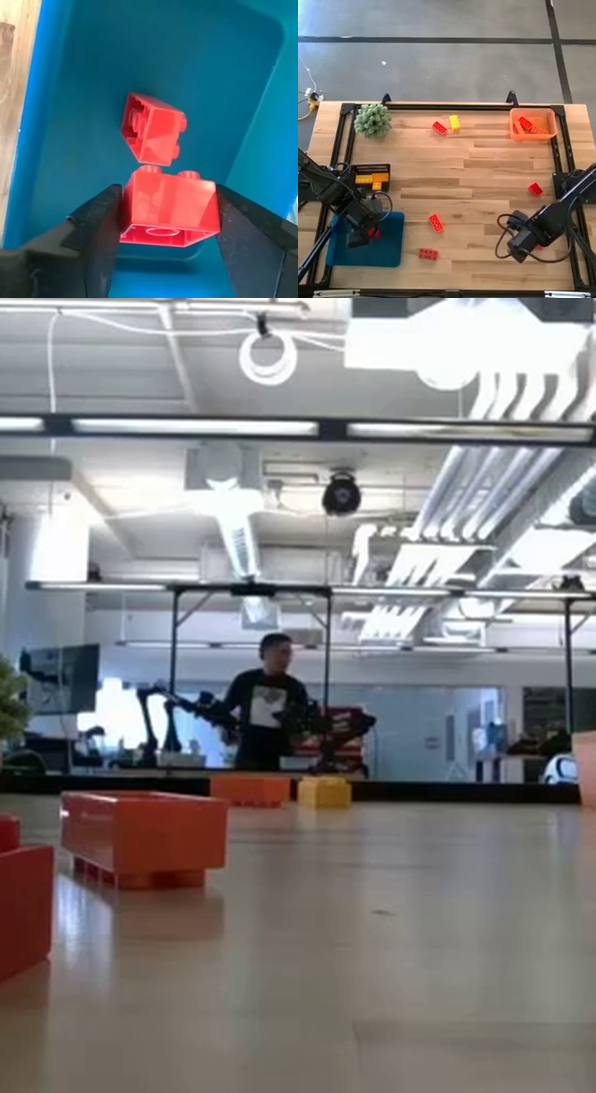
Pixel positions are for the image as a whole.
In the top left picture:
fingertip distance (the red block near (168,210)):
17 millimeters
